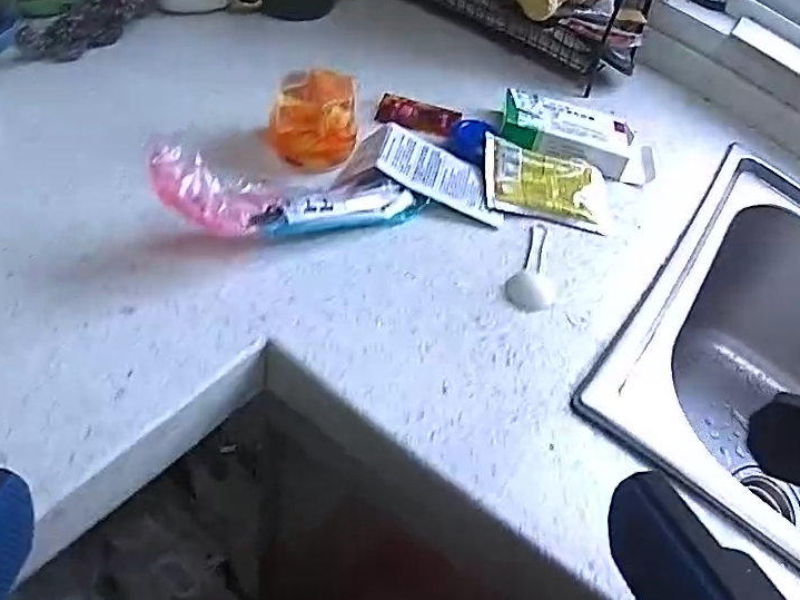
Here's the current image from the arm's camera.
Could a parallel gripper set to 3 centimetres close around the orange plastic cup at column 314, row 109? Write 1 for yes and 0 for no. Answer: 0
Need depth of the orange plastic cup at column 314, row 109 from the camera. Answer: 0.443 metres
